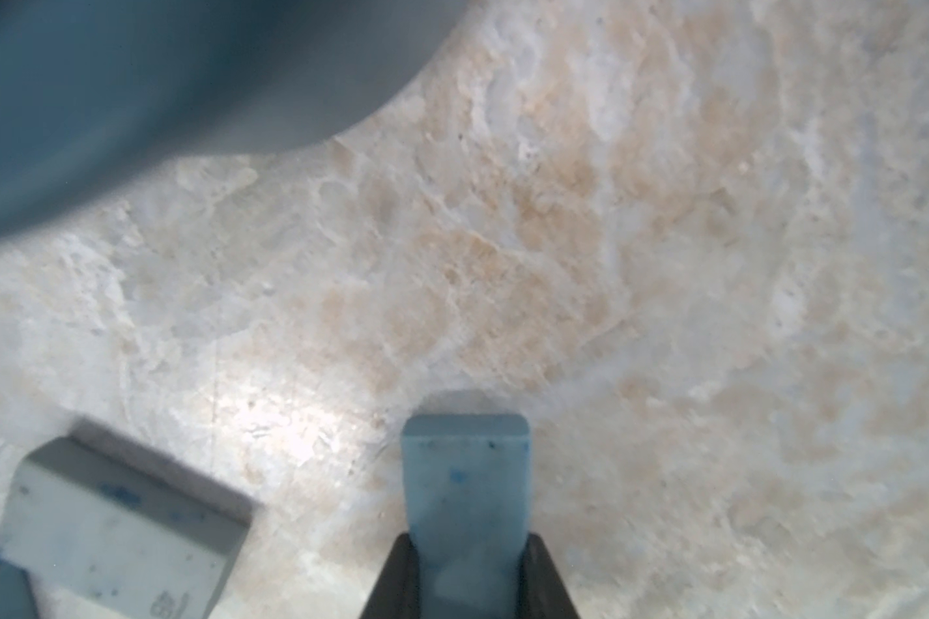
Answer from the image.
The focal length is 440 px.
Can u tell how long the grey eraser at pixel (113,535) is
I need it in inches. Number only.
1.8
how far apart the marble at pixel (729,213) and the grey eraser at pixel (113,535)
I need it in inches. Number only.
5.3
